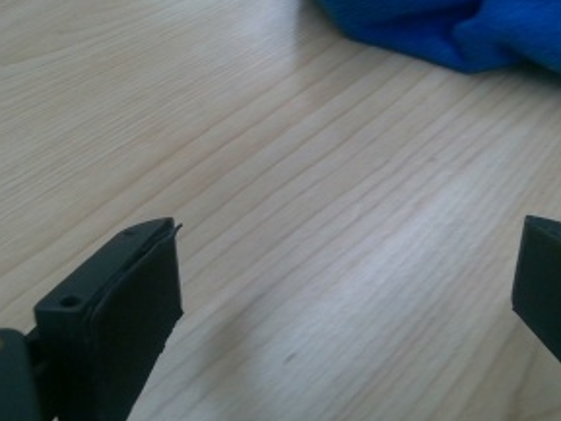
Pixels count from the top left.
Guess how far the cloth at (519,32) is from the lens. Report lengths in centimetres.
13.4 centimetres
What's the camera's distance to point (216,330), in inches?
4.8 inches
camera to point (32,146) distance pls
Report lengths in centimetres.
16.7 centimetres
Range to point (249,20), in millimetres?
190 millimetres
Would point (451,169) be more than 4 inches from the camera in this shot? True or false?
true
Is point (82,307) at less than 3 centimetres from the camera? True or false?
false
